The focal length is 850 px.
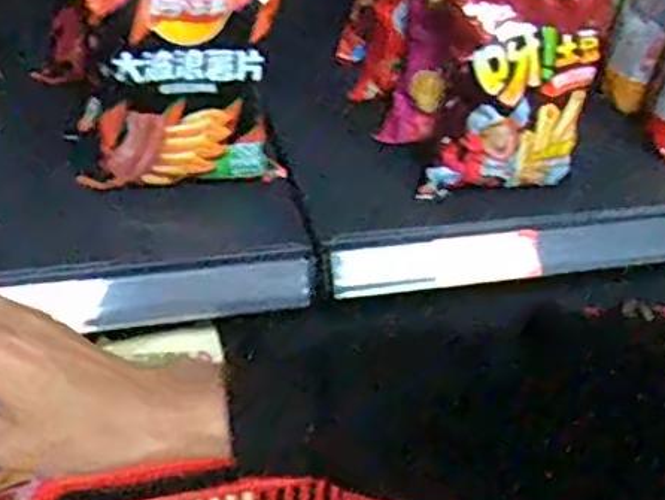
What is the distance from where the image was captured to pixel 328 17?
0.86 m

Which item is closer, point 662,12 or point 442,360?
point 442,360

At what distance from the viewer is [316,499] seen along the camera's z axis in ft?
2.37

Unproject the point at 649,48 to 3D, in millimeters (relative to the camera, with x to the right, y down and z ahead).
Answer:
(301, -192, 820)

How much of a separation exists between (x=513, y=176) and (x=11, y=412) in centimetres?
46.6

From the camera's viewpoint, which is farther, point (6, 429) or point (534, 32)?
point (534, 32)

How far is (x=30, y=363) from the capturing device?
373 millimetres

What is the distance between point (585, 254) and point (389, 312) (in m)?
0.18

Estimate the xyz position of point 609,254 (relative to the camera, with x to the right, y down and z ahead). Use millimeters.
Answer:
(236, 4, 735)

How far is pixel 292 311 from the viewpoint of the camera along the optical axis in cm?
66.7

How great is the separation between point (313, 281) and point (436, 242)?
0.341 feet

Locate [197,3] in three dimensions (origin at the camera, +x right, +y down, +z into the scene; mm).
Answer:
(-96, -175, 601)

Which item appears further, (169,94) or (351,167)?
(351,167)

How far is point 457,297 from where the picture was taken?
2.271ft

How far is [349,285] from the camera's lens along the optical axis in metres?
0.67

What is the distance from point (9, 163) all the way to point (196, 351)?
277 mm

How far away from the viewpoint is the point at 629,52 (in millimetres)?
830

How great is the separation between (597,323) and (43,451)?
0.48 meters

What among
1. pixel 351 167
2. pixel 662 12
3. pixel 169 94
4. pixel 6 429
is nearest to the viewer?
pixel 6 429

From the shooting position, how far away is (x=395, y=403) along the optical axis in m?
0.71

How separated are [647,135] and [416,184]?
9.07 inches

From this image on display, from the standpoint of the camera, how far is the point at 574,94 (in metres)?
0.68

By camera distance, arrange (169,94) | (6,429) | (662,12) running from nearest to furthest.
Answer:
(6,429) → (169,94) → (662,12)
